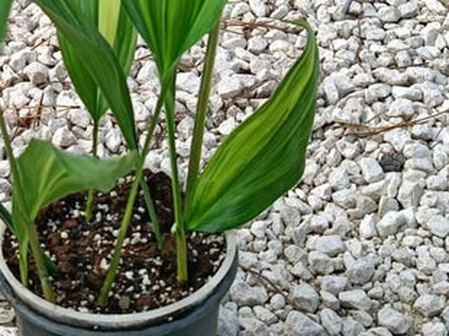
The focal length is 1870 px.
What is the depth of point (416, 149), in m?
1.86
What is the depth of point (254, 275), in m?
1.72
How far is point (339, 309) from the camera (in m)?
1.68
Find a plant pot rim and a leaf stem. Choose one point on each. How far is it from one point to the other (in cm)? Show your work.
Plant pot rim: at (116, 319), depth ~ 141.3 cm
Leaf stem: at (31, 226), depth ~ 140.9 cm
Gap across the image ~ 9.7 cm
Depth gap = 141.3 - 140.9 = 0.4 cm
Distance = sqrt(gap across the image**2 + depth gap**2) = sqrt(9.7**2 + 0.4**2) = 9.7 cm
